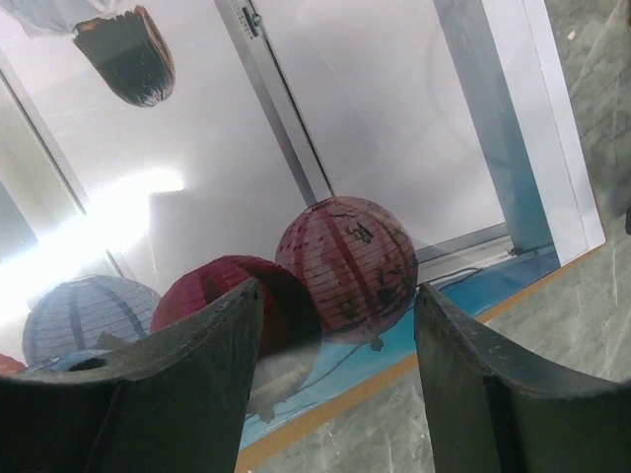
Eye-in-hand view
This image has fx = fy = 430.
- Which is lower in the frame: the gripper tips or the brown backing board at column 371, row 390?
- The brown backing board at column 371, row 390.
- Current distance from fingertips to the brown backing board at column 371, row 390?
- Approx. 6cm.
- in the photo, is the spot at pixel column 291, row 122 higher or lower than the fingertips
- Higher.
